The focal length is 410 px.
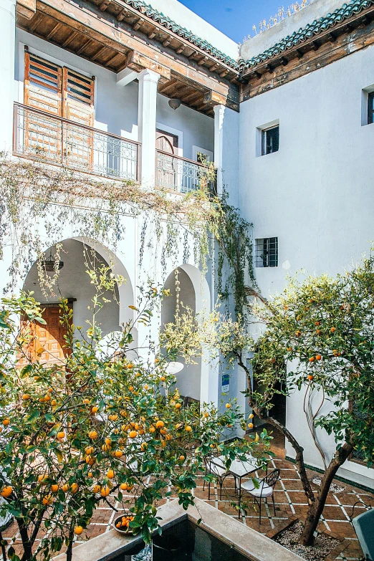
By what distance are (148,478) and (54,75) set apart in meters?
8.26

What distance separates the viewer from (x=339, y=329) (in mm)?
5141

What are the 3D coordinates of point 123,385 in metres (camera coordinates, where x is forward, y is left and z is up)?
(2.81, 0.44, -0.72)

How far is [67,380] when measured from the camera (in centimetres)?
310

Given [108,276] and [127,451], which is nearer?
[127,451]

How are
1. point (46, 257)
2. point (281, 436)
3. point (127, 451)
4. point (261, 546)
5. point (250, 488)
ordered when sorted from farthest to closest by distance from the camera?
point (281, 436), point (46, 257), point (250, 488), point (261, 546), point (127, 451)

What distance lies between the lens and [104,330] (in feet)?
34.6

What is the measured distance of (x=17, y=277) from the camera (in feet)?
20.9

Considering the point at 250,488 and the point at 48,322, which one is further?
the point at 48,322

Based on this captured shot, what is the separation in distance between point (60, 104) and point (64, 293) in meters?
4.17

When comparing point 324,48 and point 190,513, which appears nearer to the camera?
point 190,513

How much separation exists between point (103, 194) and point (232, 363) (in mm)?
4538

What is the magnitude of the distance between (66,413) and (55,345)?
734 cm

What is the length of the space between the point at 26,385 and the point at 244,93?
9677mm

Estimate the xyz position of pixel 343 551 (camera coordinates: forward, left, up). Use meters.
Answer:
(5.64, -2.17, -3.75)

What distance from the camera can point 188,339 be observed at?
289 inches

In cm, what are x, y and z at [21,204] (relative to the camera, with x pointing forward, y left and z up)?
(651, 264, 121)

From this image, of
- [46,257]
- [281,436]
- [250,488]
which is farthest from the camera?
[281,436]

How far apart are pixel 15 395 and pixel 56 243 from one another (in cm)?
446

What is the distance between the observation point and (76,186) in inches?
281

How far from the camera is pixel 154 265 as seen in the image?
8484mm

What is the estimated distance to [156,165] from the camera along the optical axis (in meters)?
9.58

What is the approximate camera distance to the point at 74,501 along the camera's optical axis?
91.3 inches
